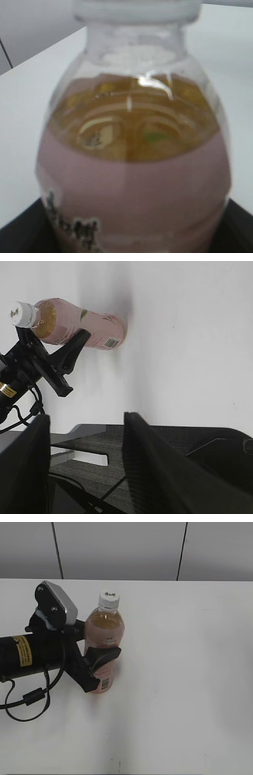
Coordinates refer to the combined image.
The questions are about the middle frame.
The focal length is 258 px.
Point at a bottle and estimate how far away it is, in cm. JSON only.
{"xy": [77, 323], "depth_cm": 37.1}
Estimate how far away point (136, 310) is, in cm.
45.4
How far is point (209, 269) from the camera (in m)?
0.360
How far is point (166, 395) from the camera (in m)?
0.413
